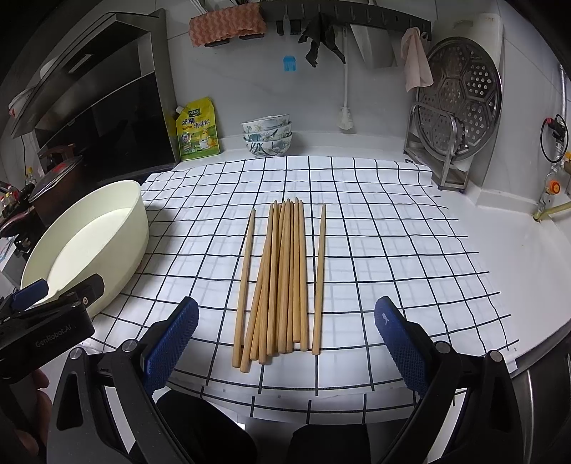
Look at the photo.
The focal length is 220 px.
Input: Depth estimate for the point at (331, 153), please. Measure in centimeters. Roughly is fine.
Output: 52 centimeters.
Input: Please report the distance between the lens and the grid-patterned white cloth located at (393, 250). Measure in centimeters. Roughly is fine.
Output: 27 centimeters.
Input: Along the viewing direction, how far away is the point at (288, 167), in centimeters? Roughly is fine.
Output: 43 centimeters.
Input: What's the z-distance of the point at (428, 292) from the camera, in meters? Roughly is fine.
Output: 0.21 meters.
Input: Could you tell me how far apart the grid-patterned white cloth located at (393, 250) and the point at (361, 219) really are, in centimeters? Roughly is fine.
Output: 7 centimeters.
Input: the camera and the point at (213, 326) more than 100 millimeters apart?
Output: Yes.
